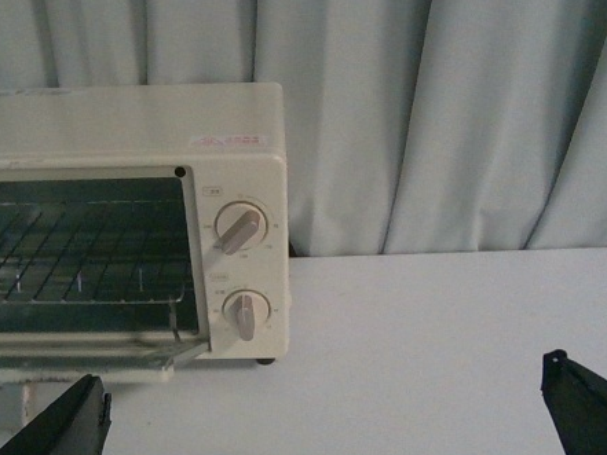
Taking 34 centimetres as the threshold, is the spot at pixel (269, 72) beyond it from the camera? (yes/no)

Yes

